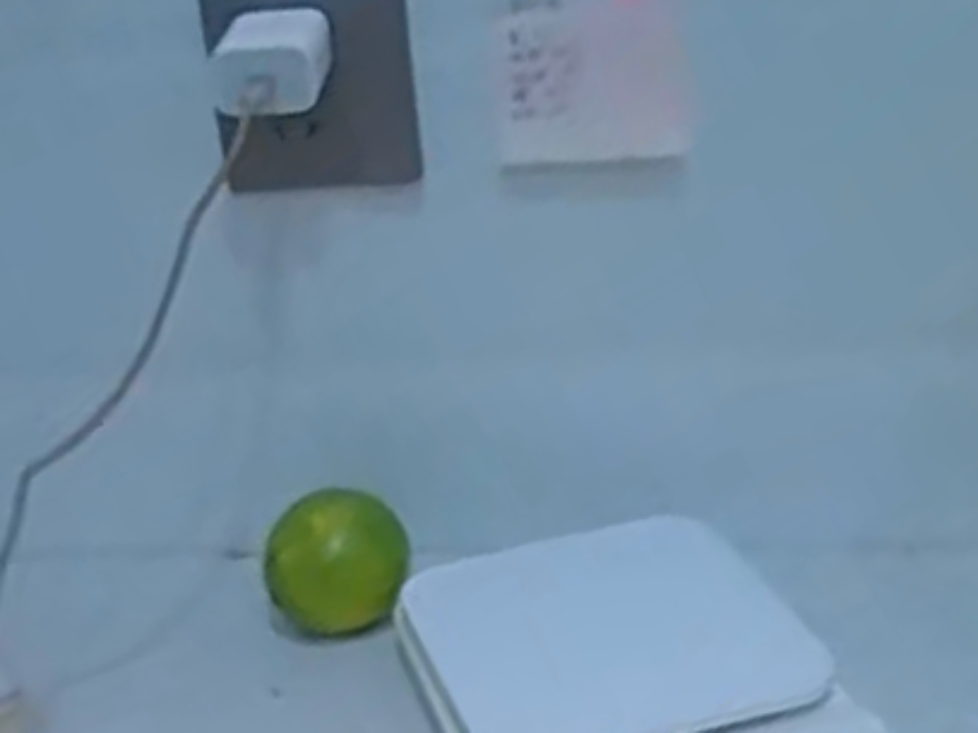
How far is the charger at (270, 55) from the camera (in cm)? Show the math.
Endpoints: (209, 59), (332, 59)
Actual size ≈ 4.9 cm
Size in the image = 332 - 209 = 123 px
Focal length ≈ 1650 px
Distance = focal length × actual size / size in the image = 1650 × 4.9 / 123 = 65.7 cm
